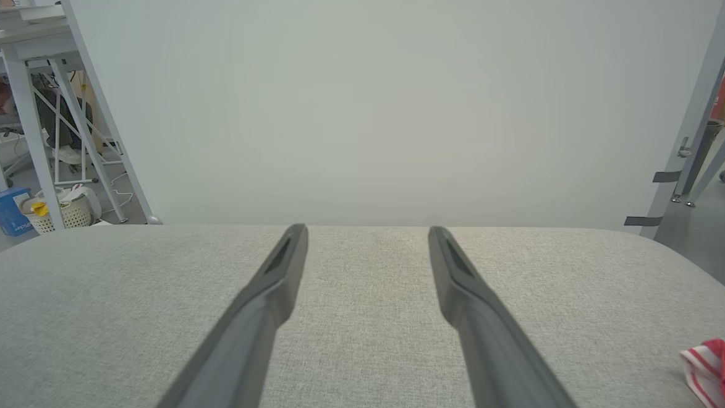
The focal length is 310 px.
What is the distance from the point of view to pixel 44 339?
271 millimetres

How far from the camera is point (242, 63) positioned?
55.6cm

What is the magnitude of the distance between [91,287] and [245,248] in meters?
0.176

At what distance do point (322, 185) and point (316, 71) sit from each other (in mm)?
221

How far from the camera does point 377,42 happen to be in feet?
1.640

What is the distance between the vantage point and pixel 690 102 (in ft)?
1.482

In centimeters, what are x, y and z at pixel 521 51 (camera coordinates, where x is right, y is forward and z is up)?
(24.5, 46.7, 23.5)

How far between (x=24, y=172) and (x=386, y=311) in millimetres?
2960

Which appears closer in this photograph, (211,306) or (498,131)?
(211,306)

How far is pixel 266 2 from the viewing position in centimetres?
50.3

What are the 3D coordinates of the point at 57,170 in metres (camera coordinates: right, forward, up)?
(-1.906, 1.790, 0.207)

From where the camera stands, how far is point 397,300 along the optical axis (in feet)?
0.964

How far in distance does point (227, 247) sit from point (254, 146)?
0.962ft

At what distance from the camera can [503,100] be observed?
0.502 m

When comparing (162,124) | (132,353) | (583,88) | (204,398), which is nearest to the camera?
(204,398)

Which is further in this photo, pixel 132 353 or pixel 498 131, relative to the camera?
pixel 498 131

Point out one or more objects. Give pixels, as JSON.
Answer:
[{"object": "garment", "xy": [719, 371]}]

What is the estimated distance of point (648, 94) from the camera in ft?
1.506
